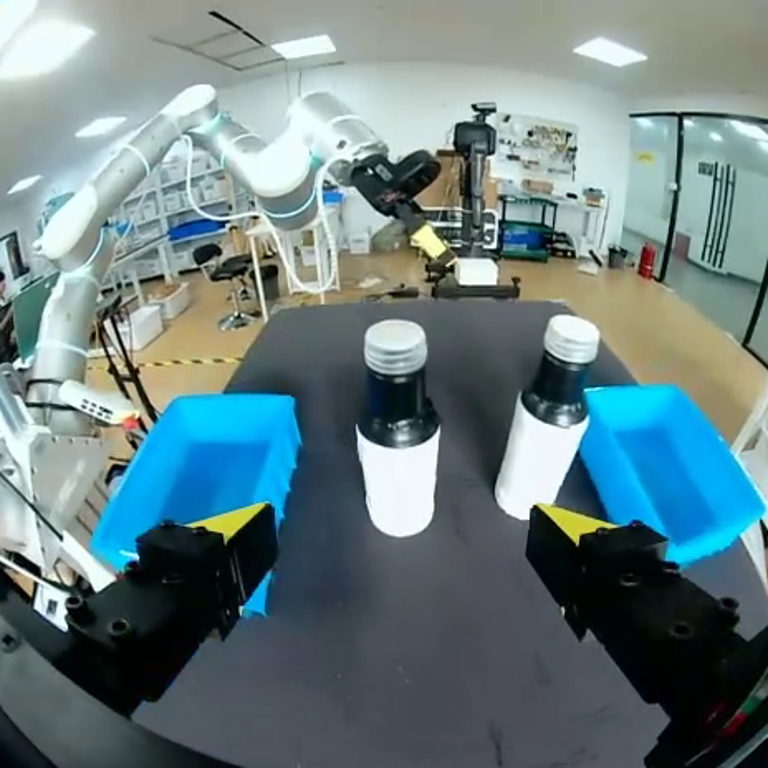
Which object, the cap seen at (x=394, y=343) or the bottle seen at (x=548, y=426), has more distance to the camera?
The bottle.
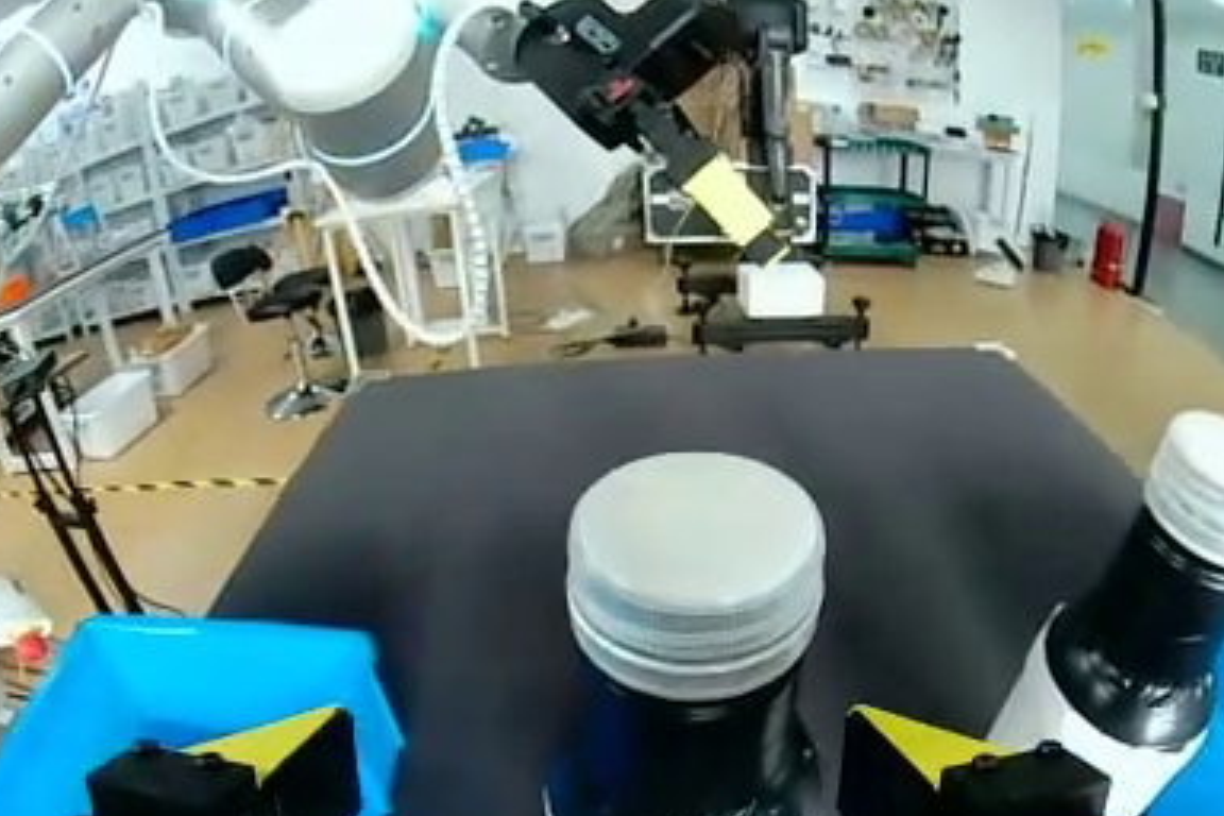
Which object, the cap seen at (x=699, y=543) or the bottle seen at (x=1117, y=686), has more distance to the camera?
The bottle.
